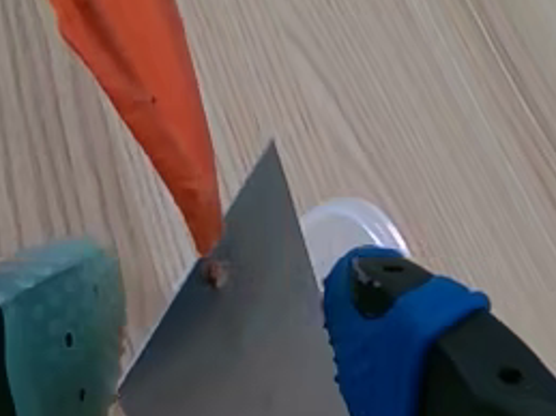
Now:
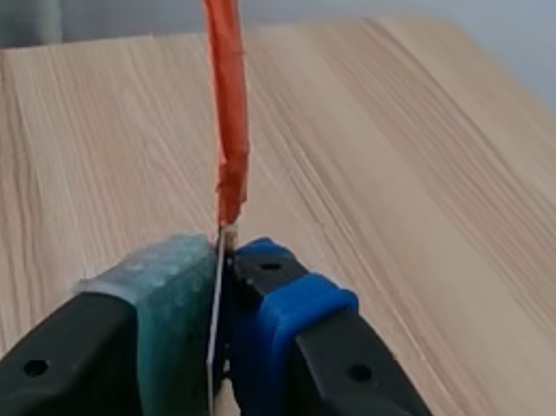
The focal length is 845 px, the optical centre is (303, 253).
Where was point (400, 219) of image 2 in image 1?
out of view
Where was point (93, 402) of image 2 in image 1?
on the gripper
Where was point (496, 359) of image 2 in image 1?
out of view
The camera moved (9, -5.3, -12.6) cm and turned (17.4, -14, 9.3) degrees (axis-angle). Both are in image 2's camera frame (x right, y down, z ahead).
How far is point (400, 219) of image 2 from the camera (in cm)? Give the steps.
In image 1: out of view, so can't triangulate
Depth ≈ 54.5 cm
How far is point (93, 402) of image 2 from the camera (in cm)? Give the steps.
In image 1: it moves with the camera, so can't triangulate
Depth ≈ 8.9 cm
